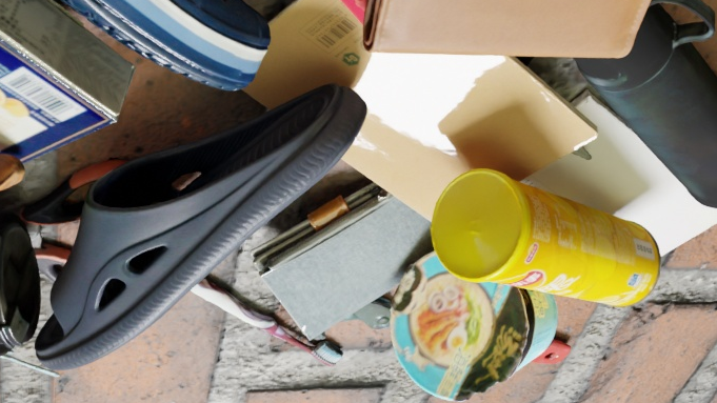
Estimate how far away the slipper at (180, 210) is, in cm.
60.3
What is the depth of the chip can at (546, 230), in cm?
68.3
